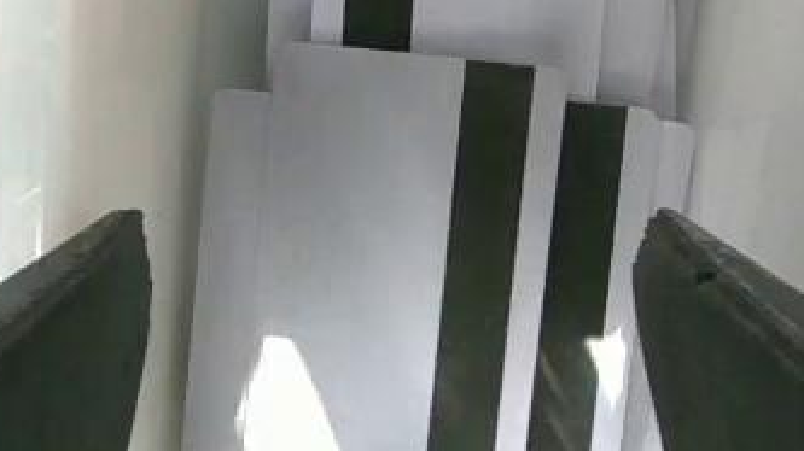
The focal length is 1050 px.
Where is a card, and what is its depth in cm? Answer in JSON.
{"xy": [488, 3], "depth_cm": 19.2}
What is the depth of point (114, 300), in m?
0.128
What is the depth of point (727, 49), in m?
0.188
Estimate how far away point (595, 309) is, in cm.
19.8
